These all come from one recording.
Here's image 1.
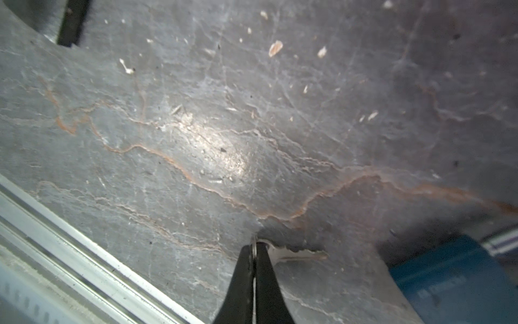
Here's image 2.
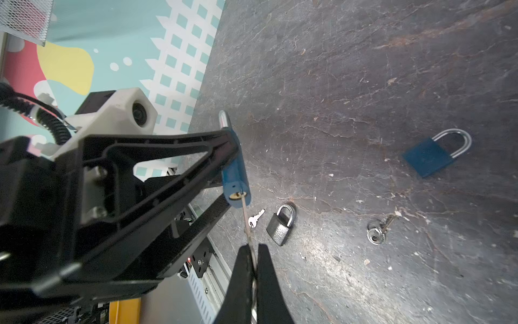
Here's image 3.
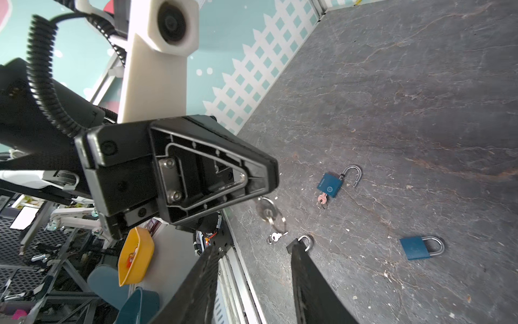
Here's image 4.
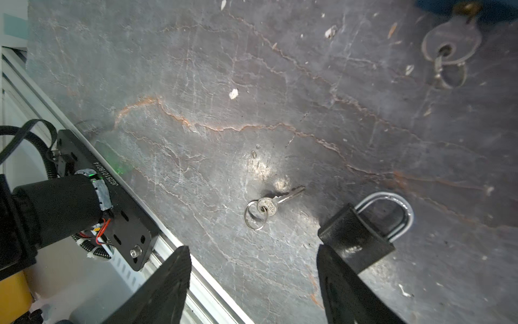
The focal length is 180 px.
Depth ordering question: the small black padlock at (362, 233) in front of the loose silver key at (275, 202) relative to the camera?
Yes
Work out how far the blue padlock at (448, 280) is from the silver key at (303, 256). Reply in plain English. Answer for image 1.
The direct distance between the blue padlock at (448, 280) and the silver key at (303, 256) works out to 5.8 cm.
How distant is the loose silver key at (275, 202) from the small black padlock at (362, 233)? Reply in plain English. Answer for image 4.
The small black padlock at (362, 233) and the loose silver key at (275, 202) sit about 5.7 cm from each other.
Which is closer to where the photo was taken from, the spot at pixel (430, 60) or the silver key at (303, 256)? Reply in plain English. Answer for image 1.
In the depth comparison of the spot at pixel (430, 60) and the silver key at (303, 256), the closer one is the spot at pixel (430, 60).
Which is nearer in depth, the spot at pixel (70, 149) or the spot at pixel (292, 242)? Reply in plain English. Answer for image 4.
Of the spot at pixel (70, 149) and the spot at pixel (292, 242), the lower depth value goes to the spot at pixel (292, 242).
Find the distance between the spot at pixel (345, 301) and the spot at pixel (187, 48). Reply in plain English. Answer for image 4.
The spot at pixel (187, 48) lies at a distance from the spot at pixel (345, 301) of about 18.2 cm.
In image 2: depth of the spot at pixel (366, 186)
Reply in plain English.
The spot at pixel (366, 186) appears at a camera distance of 19.2 cm.
